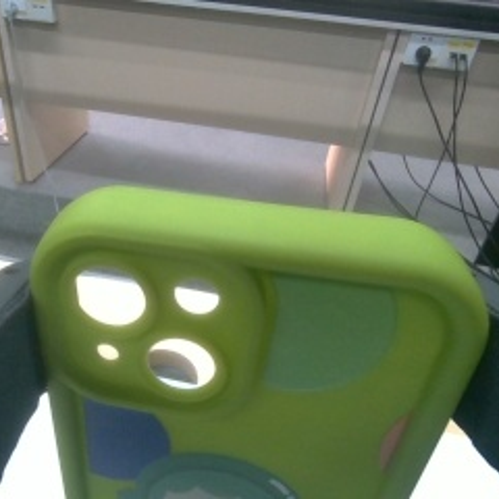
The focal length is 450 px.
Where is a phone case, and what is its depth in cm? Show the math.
Pixel: (265, 329)
Edge pixels: (40, 343), (483, 343)
Span in pixels = 483 - 40 = 443 px
Actual span ≈ 7.6 cm
Distance from the camera = focal length × actual span / span in pixels = 450 × 7.6 / 443 = 7.7 cm
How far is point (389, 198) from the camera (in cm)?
174.9
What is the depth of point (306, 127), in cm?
143.0
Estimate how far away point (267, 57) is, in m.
1.32
